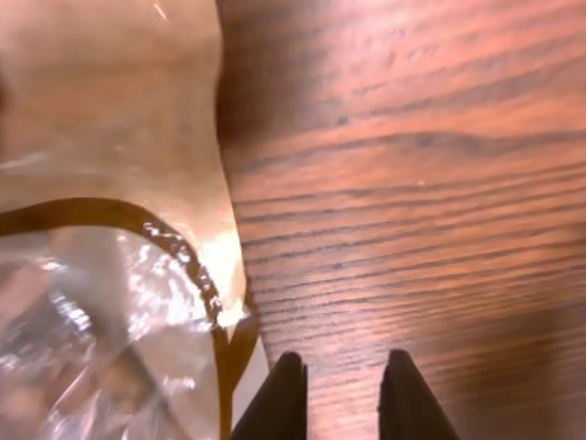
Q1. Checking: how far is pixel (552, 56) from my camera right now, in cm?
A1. Somewhere near 12.5 cm.

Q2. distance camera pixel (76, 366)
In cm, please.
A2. About 12.5 cm from the camera.

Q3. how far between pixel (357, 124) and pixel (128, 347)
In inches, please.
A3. Roughly 3.2 in.

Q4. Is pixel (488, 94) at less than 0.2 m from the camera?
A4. yes

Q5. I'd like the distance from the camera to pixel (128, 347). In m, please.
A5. Somewhere near 0.128 m.

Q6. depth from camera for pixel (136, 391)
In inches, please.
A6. Depth: 5.1 in.

